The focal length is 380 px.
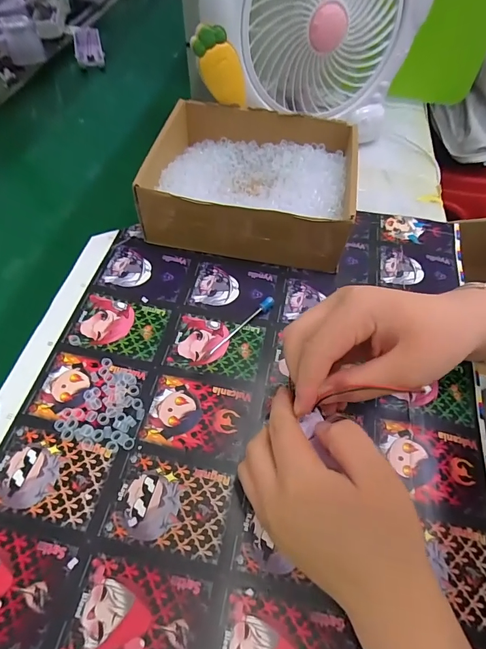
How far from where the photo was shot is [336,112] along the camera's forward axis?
19.22 inches

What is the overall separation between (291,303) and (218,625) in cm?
25.7

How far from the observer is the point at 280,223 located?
34.8 cm

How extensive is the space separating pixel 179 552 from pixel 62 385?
0.528 feet

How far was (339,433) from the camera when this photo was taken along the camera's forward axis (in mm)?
218

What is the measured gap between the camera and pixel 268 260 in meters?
0.39

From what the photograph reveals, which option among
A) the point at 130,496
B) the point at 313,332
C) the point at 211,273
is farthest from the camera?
the point at 211,273

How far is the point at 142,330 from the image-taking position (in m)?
0.35

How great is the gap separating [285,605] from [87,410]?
0.20 m

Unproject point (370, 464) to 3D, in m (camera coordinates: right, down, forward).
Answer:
(0.071, 0.078, 0.208)

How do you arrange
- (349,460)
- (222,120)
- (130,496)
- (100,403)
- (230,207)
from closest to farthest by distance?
(349,460) < (130,496) < (100,403) < (230,207) < (222,120)

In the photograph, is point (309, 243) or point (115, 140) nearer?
point (309, 243)

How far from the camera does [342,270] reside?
395mm

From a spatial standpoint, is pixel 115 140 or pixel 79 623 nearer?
pixel 79 623

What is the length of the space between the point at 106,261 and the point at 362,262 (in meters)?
0.27

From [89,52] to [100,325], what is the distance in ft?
1.84

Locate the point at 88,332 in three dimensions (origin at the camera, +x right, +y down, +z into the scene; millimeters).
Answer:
(-140, 7, 342)

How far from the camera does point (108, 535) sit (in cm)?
25.5

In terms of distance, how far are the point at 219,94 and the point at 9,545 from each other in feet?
1.53

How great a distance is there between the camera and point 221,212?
34.6cm

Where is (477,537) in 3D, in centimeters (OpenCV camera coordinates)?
(16.3, 14.8, 26.1)

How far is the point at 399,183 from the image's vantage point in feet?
1.58

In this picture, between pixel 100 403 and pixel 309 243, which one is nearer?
pixel 100 403
